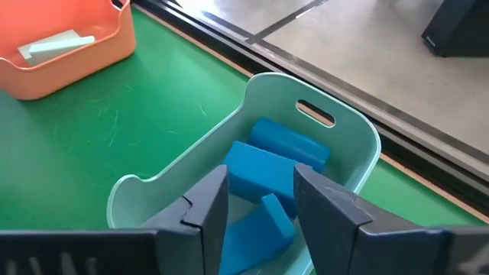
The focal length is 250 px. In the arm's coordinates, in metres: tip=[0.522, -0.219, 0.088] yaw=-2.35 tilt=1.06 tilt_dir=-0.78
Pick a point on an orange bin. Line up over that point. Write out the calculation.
Orange bin: pixel (92, 53)
Going straight down, the gripper lands at: (260, 227)
Error right in the picture: about -0.164 m
Error up in the picture: about 0.170 m
Picture right, in the arm's axes = (cos(yaw), sin(yaw)) = (cos(-2.35), sin(-2.35)) = (-0.703, -0.711)
Picture up, in the arm's axes = (-sin(yaw), cos(yaw)) = (0.711, -0.703)
Move = error right * picture right + error up * picture up = -0.164 * (-0.703, -0.711) + 0.170 * (0.711, -0.703) = (0.236, -0.003) m
Goal = tip + move = (0.522, -0.219) + (0.236, -0.003) = (0.758, -0.222) m
Distance to move = sqrt(0.236^2 + (-0.003)^2) = 0.236 m
Already lined up (within 0.02 m)? 0.236 >= 0.02, so no
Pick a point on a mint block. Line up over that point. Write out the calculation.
Mint block: pixel (58, 44)
Going straight down, the gripper lands at: (260, 227)
Error right in the picture: about -0.209 m
Error up in the picture: about 0.189 m
Picture right, in the arm's axes = (cos(yaw), sin(yaw)) = (cos(-2.35), sin(-2.35)) = (-0.703, -0.711)
Picture up, in the arm's axes = (-sin(yaw), cos(yaw)) = (0.711, -0.703)
Move = error right * picture right + error up * picture up = -0.209 * (-0.703, -0.711) + 0.189 * (0.711, -0.703) = (0.281, 0.016) m
Goal = tip + move = (0.522, -0.219) + (0.281, 0.016) = (0.803, -0.203) m
Distance to move = sqrt(0.281^2 + 0.016^2) = 0.281 m
Already lined up (within 0.02 m)? 0.281 >= 0.02, so no
